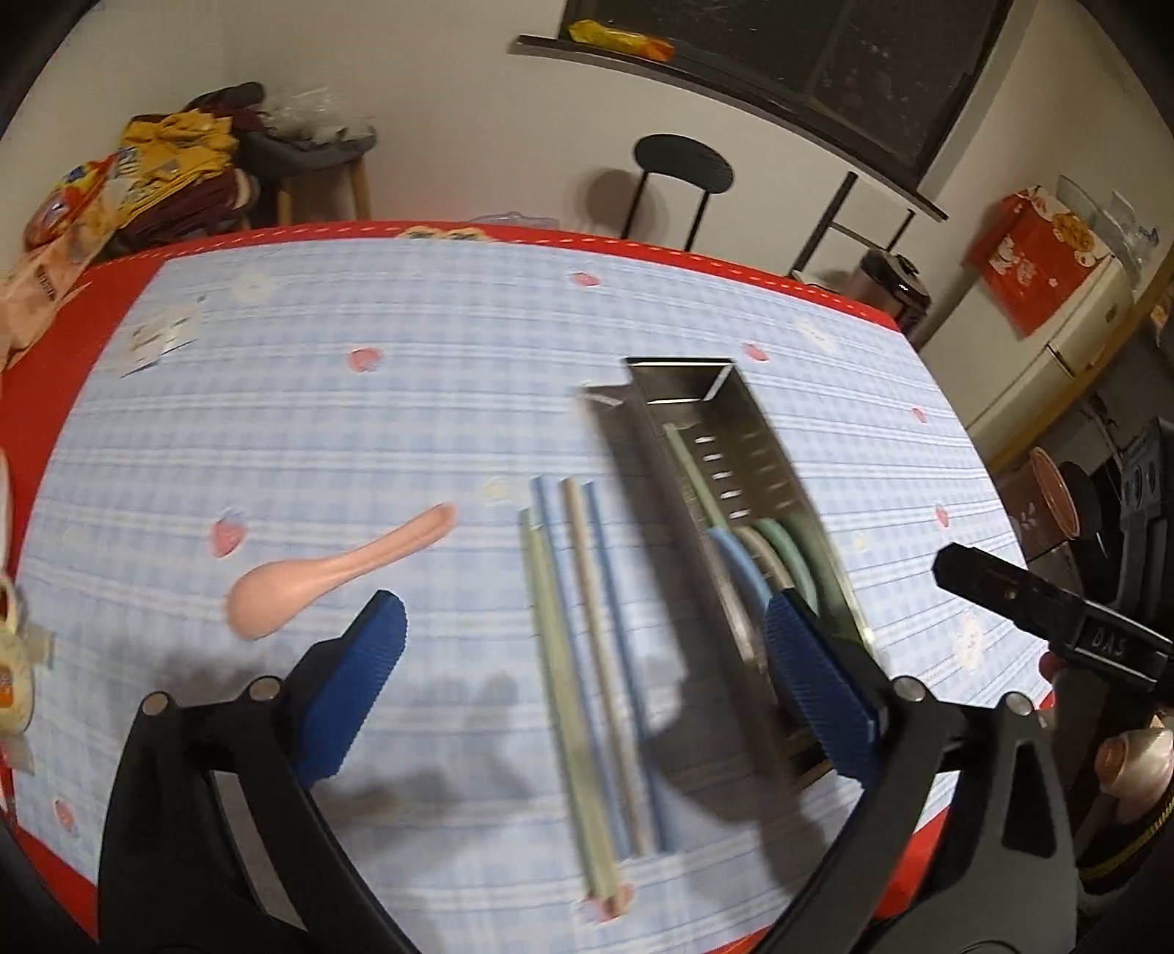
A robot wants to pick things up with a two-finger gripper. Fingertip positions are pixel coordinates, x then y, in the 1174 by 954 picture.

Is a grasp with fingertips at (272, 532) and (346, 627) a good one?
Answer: Yes

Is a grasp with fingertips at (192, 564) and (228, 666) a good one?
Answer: No

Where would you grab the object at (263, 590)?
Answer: [[285, 526], [338, 640]]

